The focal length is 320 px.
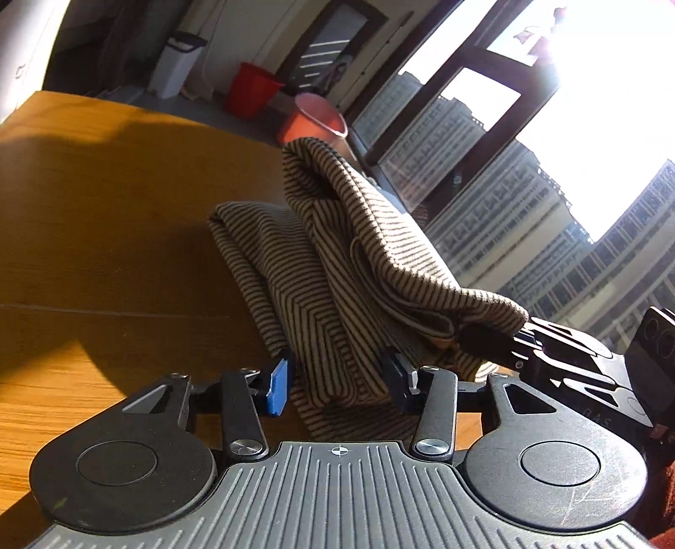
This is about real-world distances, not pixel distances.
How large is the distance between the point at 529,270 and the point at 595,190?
0.424 m

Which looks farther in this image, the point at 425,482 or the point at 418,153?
the point at 418,153

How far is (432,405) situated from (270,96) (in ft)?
7.286

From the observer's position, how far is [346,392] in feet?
0.450

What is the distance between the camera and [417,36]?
1844mm

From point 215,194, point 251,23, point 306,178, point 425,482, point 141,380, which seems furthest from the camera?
point 251,23

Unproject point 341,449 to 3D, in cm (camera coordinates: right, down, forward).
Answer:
(0.1, 3.8, 6.1)

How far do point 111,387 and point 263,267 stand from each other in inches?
4.02

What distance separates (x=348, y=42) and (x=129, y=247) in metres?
2.445

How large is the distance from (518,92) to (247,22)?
1775 mm

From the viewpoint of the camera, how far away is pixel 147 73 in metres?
1.443

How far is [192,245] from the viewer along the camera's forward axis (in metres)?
0.193

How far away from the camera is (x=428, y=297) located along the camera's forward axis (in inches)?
5.65

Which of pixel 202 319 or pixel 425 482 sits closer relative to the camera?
pixel 425 482

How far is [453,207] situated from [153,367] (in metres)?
1.422

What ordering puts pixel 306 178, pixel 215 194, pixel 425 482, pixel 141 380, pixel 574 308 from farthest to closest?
pixel 574 308
pixel 215 194
pixel 306 178
pixel 141 380
pixel 425 482

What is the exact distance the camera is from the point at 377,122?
2.075 m

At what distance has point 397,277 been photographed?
5.66 inches

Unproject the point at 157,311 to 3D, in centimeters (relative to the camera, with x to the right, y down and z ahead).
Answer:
(-9.5, 1.8, 14.8)

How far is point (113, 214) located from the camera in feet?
0.521

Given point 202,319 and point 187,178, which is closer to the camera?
point 202,319

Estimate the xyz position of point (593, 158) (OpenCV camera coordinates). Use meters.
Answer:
(0.986, -0.456, 0.851)

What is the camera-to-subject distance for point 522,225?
1088mm
